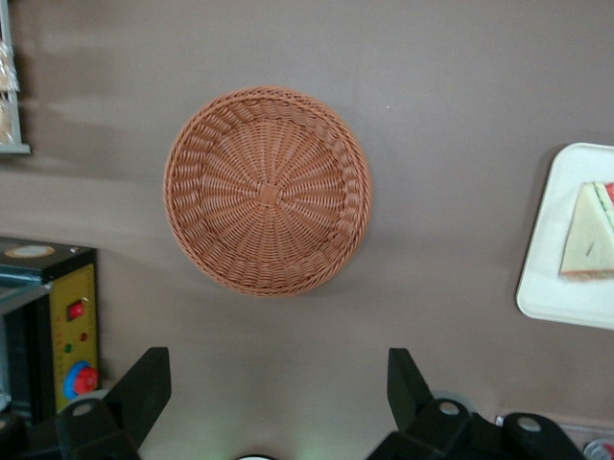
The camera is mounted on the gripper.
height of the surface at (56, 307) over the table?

10.2 centimetres

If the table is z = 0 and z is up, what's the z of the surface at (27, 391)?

13.4 centimetres

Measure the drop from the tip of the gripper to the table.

41.9 centimetres

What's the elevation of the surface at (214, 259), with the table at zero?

3.5 centimetres

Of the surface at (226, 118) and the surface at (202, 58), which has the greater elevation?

the surface at (226, 118)

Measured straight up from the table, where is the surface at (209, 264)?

4.5 centimetres

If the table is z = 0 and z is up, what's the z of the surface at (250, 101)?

4.4 centimetres

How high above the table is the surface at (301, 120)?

1.9 centimetres

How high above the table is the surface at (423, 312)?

0.0 centimetres

